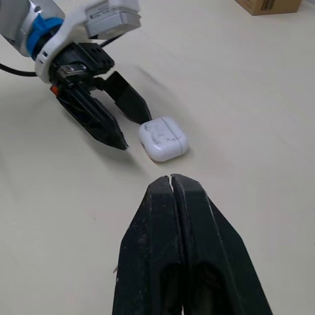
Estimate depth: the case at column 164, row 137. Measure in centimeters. about 26.0 centimeters
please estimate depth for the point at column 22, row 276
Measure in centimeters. about 18.3 centimeters
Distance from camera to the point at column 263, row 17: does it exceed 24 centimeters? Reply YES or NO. YES
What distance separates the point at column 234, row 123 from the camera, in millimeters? about 307 millimeters
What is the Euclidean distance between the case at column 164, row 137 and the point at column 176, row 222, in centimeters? about 19.6 centimeters
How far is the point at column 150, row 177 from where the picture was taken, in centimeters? about 24.8 centimeters
